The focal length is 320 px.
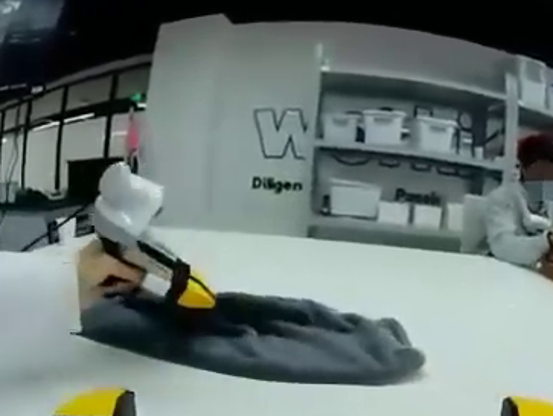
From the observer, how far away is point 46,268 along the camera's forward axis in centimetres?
64.5

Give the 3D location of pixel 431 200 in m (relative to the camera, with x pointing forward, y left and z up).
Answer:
(2.650, -1.377, 0.097)

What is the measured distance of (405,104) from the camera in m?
2.627

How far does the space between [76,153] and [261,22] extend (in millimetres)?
2863

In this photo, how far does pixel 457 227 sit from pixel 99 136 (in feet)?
13.493

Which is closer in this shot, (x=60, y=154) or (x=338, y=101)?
(x=338, y=101)

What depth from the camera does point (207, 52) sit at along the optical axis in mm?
2801

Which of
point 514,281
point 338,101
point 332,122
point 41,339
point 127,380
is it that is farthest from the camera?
point 338,101

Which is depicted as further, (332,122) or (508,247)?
(332,122)

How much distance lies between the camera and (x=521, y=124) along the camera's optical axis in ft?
7.506

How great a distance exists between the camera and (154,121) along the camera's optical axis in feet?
9.536

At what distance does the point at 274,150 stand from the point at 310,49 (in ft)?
3.383

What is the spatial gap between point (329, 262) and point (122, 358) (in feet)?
2.105

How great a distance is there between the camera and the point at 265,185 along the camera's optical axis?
9.589 ft

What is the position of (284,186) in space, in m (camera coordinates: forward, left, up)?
(2.893, -0.067, 0.191)

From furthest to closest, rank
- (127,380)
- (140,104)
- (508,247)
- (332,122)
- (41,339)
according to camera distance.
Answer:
(140,104)
(332,122)
(508,247)
(41,339)
(127,380)

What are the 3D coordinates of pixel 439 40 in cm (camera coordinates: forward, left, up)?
(253.1, -150.0, 168.6)

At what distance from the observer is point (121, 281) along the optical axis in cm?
34.5

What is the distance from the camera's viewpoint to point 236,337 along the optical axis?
39.4 centimetres

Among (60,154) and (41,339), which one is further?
(60,154)

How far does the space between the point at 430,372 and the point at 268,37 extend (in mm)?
3113

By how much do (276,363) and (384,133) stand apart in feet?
6.715

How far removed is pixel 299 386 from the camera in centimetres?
31.5
